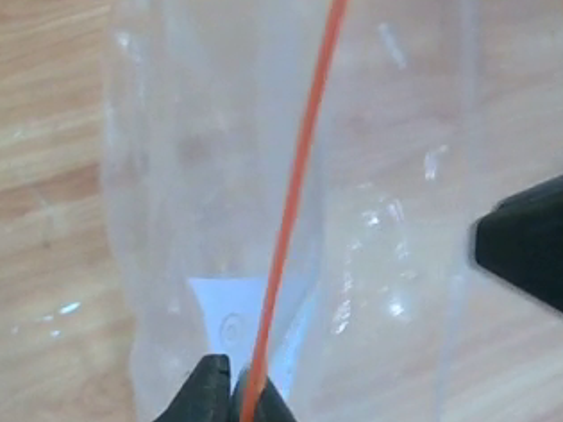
Along the camera's viewing axis, the surface at (340, 244) is 36.7 centimetres out.
The image puts the surface at (420, 210) at a depth of 38.7 centimetres.
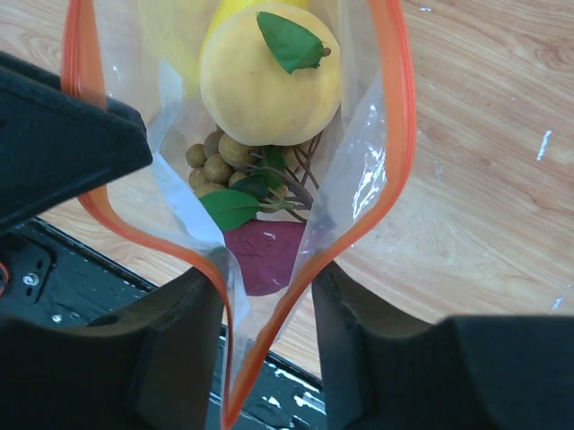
Along the camera's viewing axis, the surface at (291, 82) is 17.5 centimetres out.
The image puts the surface at (511, 145) at a depth of 30.2 centimetres.
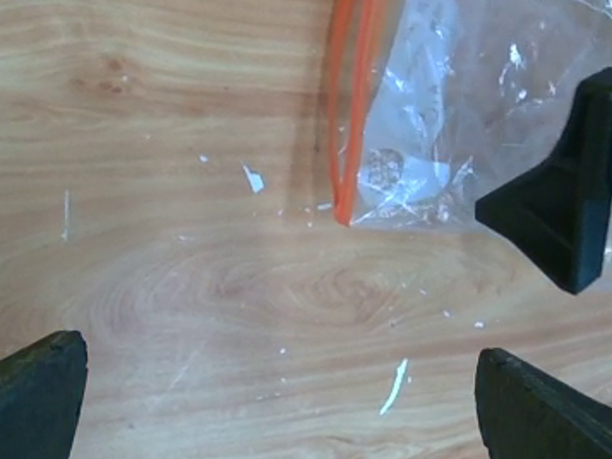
Along the camera's viewing axis, the surface at (474, 417) is 39.3 centimetres out.
The image puts the surface at (592, 262) at a depth of 30.6 centimetres.
